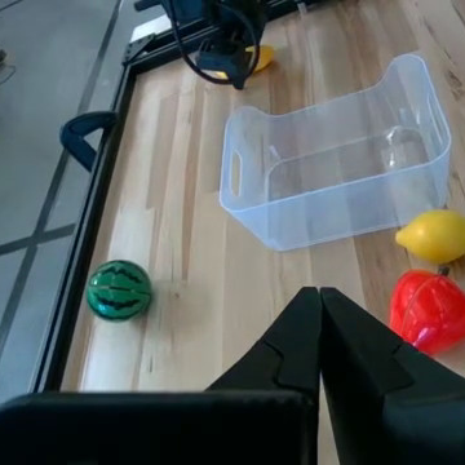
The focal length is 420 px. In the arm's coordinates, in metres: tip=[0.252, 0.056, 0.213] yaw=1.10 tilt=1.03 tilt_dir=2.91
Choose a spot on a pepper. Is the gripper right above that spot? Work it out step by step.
Pepper: pixel (432, 308)
Going straight down, the gripper lands at: (428, 451)
Offset right in the picture ≈ 0.024 m
Offset up in the picture ≈ 0.084 m
Picture right, in the arm's axes = (cos(yaw), sin(yaw)) = (cos(1.10), sin(1.10)) = (0.454, 0.891)
Picture up, in the arm's axes = (-sin(yaw), cos(yaw)) = (-0.891, 0.454)
Move = offset right × picture right + offset up × picture up = 0.024 × (0.454, 0.891) + 0.084 × (-0.891, 0.454) = (-0.064, 0.060) m
New position = tip + move = (0.252, 0.056) + (-0.064, 0.060) = (0.188, 0.116) m
Distance to move = √((-0.064)² + 0.060²) = 0.088 m
Lined up (within 0.02 m)? 0.088 ≥ 0.02, so no
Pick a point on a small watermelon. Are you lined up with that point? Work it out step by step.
Small watermelon: pixel (119, 291)
Going straight down, the gripper lands at: (428, 451)
Offset right in the picture ≈ -0.253 m
Offset up in the picture ≈ 0.147 m
Picture right, in the arm's axes = (cos(yaw), sin(yaw)) = (cos(1.10), sin(1.10)) = (0.454, 0.891)
Picture up, in the arm's axes = (-sin(yaw), cos(yaw)) = (-0.891, 0.454)
Move = offset right × picture right + offset up × picture up = -0.253 × (0.454, 0.891) + 0.147 × (-0.891, 0.454) = (-0.246, -0.159) m
New position = tip + move = (0.252, 0.056) + (-0.246, -0.159) = (0.006, -0.103) m
Distance to move = √((-0.246)² + (-0.159)²) = 0.293 m
Lined up (within 0.02 m)? 0.293 ≥ 0.02, so no
